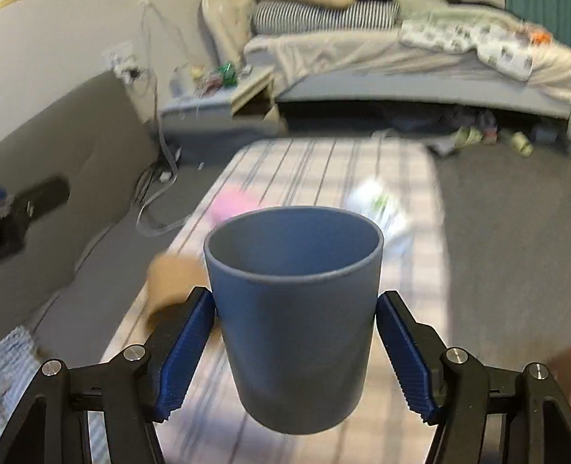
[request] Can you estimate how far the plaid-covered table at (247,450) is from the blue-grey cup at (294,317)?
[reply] About 23.2 cm
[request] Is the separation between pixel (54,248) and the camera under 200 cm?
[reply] Yes
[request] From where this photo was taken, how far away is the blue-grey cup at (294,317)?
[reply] About 8.7 cm
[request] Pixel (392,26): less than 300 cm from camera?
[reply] Yes
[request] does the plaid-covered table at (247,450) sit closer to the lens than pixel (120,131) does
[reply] Yes
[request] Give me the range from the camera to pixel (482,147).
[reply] About 134.8 cm
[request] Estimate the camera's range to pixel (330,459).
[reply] About 21.1 cm
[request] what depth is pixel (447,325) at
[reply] About 28.1 cm
